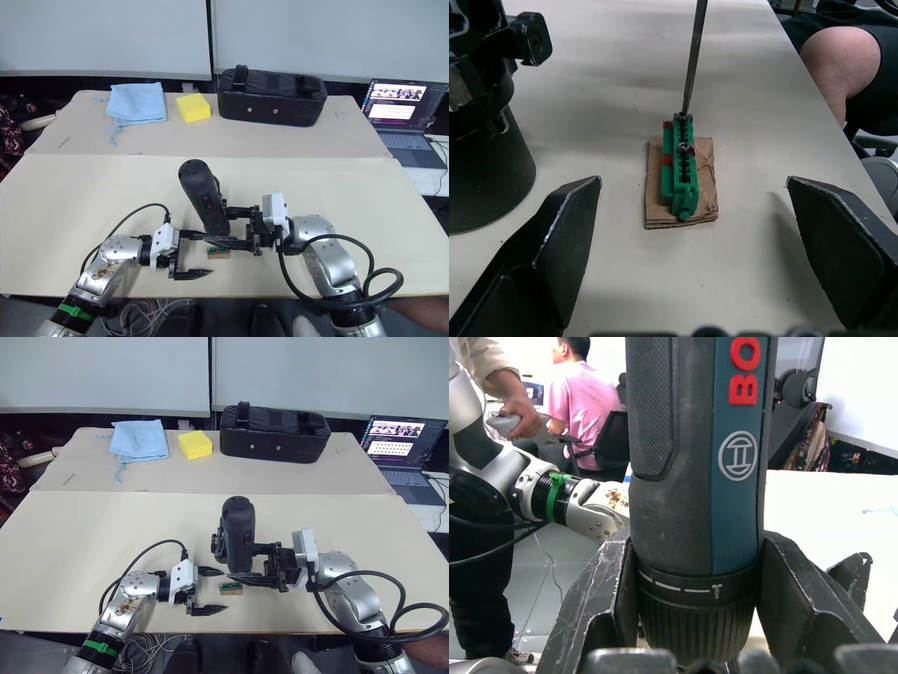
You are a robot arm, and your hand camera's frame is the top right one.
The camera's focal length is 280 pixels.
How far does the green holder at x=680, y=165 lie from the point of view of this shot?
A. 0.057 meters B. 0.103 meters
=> B
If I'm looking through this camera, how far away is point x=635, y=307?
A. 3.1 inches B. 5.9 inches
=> A
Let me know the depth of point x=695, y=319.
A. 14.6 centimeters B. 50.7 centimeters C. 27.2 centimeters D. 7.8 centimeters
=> D
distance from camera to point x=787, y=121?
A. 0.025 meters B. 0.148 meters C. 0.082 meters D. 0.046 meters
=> B
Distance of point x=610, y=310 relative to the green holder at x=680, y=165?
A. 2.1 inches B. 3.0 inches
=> A
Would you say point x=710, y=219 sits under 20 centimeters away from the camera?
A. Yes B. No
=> A
